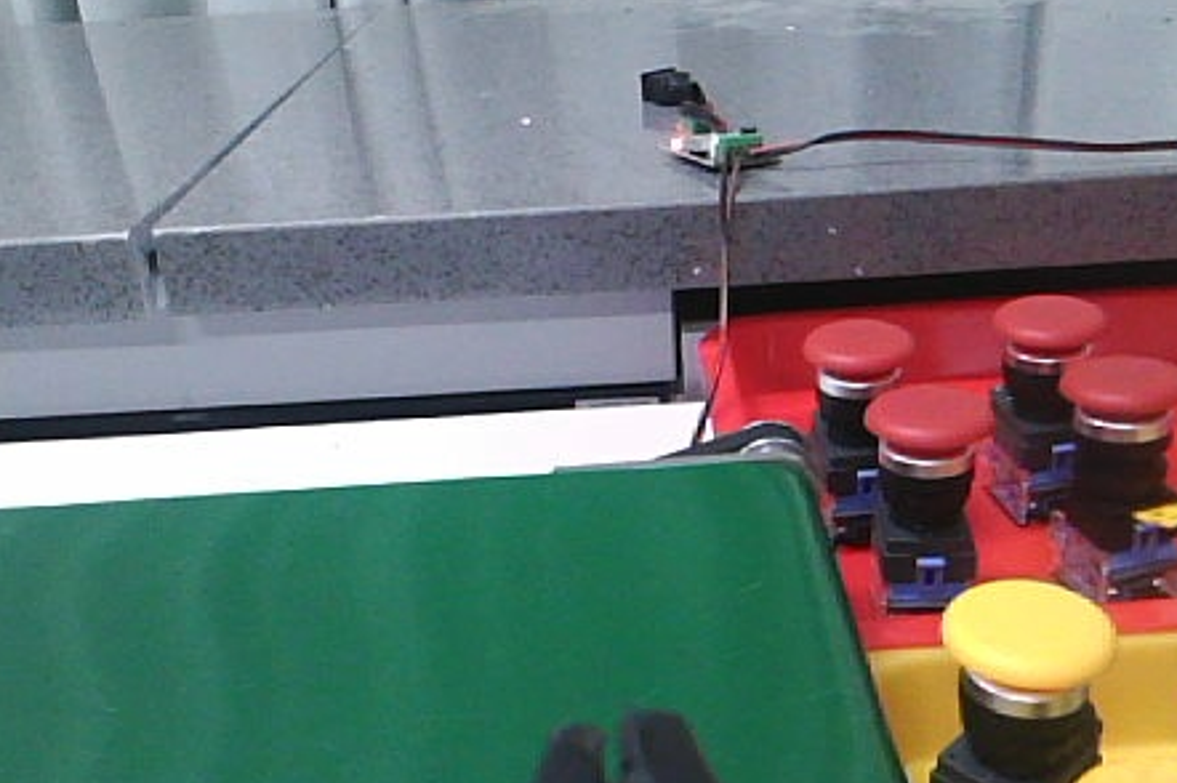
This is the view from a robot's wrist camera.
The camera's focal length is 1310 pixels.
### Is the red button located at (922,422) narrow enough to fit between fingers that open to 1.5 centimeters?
No.

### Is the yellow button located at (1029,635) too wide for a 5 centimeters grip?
No.

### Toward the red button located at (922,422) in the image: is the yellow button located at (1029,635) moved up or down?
Up.

